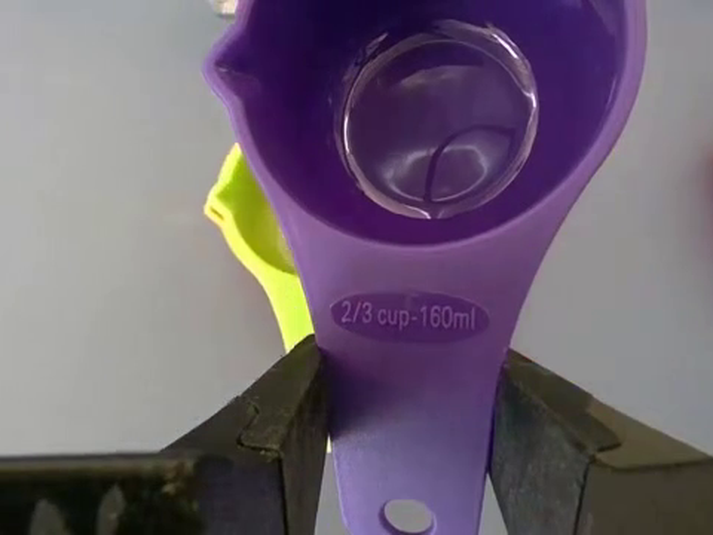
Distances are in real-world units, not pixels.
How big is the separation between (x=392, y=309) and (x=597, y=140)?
48 millimetres

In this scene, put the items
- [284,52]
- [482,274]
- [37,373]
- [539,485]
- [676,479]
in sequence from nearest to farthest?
[676,479] < [539,485] < [482,274] < [284,52] < [37,373]

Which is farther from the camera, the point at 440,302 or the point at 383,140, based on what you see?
the point at 383,140

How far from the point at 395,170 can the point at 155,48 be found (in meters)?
0.224

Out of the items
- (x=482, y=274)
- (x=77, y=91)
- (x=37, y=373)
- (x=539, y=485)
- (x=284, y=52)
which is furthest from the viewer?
(x=77, y=91)

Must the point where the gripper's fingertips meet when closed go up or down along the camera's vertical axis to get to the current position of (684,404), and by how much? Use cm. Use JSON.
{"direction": "down", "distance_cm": 4.7}

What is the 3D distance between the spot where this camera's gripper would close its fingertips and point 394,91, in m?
0.068

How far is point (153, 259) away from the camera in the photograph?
0.819ft

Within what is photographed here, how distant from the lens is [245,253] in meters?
0.204

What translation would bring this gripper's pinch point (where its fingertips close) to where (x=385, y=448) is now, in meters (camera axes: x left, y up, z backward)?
(0.004, -0.021, -0.001)

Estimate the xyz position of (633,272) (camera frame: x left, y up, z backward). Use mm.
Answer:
(-143, -3, -247)

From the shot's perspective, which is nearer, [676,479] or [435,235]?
[676,479]

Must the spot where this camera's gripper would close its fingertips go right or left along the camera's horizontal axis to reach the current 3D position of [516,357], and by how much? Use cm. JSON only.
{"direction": "right", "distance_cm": 2.0}

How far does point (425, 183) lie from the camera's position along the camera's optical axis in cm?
12.7

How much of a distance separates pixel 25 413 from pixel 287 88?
0.216m

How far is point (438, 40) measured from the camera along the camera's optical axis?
0.118 m

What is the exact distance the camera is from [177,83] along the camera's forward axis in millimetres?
275

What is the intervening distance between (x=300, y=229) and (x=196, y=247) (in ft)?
0.551

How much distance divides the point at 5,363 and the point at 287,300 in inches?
6.18

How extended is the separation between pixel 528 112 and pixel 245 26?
6.7 cm

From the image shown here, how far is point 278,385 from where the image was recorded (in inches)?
3.09

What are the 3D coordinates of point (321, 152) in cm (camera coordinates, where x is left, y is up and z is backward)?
(0.9, 3.0, -12.5)

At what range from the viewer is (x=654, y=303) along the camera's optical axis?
24.3 cm

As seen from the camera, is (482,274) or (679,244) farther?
(679,244)

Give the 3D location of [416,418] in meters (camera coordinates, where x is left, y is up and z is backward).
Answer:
(-0.013, -0.033, -0.105)

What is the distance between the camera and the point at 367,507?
0.393 feet

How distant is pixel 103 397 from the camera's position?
0.764 ft
